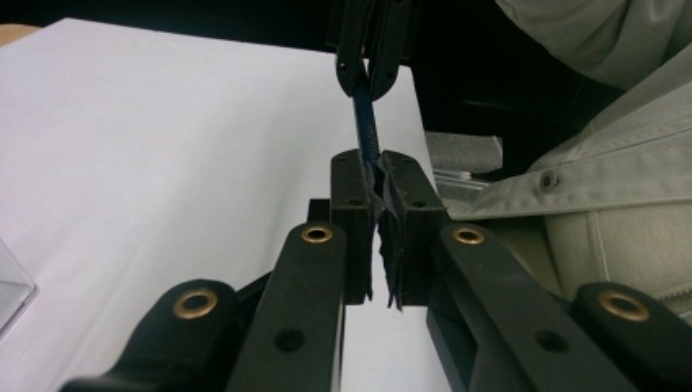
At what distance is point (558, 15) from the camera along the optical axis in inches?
11.14

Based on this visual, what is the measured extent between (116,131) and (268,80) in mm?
183

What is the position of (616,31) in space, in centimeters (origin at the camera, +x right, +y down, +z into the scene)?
(22.7, -13.8, 29.6)

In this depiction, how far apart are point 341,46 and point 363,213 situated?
8.2 cm

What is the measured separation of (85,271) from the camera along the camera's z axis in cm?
21.2

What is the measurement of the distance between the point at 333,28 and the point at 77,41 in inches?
19.20

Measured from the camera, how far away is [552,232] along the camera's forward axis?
26.7cm

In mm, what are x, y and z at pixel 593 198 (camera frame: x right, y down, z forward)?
(175, 2, 249)

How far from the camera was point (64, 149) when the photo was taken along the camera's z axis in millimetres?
295

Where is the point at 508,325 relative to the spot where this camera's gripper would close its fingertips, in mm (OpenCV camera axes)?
(13, 16, -62)

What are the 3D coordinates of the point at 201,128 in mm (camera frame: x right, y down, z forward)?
(-140, -66, 342)

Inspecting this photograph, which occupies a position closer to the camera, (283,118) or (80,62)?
(283,118)

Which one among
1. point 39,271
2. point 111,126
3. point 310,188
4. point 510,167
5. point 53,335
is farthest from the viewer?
point 510,167

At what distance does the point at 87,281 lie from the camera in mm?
207

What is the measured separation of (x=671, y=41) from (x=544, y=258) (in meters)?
0.211

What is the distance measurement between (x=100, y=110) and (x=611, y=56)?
0.479 metres

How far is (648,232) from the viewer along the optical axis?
211 millimetres

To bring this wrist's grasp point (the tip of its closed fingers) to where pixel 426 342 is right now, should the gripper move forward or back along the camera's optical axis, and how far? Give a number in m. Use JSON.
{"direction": "forward", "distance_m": 0.093}

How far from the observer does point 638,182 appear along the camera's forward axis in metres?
0.233

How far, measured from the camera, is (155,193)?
26.9 centimetres

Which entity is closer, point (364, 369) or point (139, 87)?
point (364, 369)

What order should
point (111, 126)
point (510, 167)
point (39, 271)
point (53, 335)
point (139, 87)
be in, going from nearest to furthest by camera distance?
point (53, 335) < point (39, 271) < point (111, 126) < point (139, 87) < point (510, 167)

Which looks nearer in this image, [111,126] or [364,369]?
[364,369]

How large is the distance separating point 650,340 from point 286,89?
421 millimetres

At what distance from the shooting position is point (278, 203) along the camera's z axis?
0.277 metres

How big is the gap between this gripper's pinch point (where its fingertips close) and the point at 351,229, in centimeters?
3.1

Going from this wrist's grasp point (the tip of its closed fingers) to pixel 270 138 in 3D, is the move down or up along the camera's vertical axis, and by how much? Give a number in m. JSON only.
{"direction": "up", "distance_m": 0.058}
